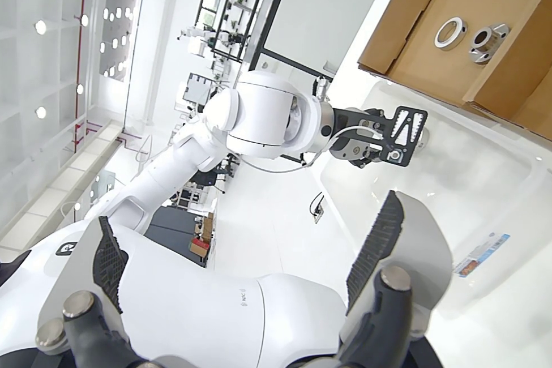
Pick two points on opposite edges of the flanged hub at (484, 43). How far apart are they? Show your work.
Actual span ~ 5.4 cm
Edge pixels: (473, 61), (498, 24)
Span in the image = sqrt((498 - 473)**2 + (61 - 24)**2) = 45 px
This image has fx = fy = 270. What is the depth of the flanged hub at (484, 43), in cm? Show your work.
Depth = focal length * actual span / span in the image = 270 * 5.4 / 45 = 32.4 cm
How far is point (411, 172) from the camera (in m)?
0.43
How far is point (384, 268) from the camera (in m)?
0.08
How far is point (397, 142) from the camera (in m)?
0.32
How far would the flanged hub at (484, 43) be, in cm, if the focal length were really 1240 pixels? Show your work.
Depth = focal length * actual span / span in the image = 1240 * 5.4 / 45 = 148.8 cm
